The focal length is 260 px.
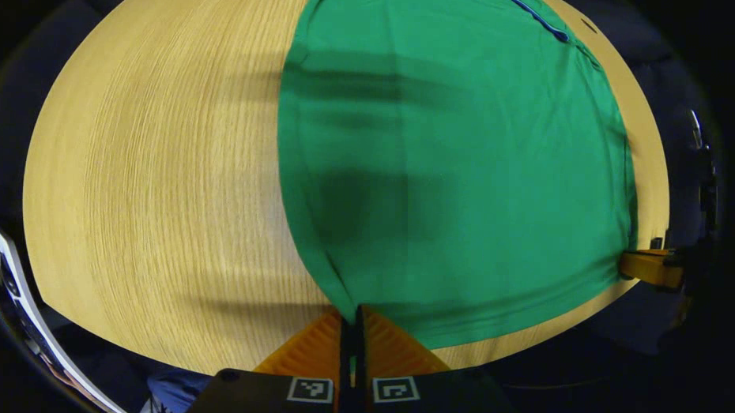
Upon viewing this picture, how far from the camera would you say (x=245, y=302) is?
0.13 meters

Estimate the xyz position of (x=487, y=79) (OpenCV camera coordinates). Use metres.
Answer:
(0.092, -0.109, 0.154)

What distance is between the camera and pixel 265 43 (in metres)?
0.13

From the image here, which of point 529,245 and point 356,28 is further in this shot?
point 529,245

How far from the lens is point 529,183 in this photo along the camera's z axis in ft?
0.53

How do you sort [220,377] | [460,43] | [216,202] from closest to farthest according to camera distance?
[220,377]
[216,202]
[460,43]

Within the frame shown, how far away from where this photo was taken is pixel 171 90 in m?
0.12

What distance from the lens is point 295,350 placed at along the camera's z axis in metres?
0.09

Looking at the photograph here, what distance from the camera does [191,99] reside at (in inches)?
4.81

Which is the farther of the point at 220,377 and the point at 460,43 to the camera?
the point at 460,43

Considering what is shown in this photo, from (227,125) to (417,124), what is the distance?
0.12 m

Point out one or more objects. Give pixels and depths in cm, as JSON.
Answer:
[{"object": "green shirt", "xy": [452, 158], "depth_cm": 15.0}, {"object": "tabletop", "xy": [168, 158], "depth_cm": 12.1}]

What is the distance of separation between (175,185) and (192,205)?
2.0cm

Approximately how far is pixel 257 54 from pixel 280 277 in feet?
0.55

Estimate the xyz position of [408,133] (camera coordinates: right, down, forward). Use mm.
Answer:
(25, -50, 144)

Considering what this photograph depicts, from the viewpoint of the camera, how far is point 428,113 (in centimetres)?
14.6

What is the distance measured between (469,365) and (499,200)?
0.524 feet

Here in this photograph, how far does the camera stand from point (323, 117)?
13.6cm
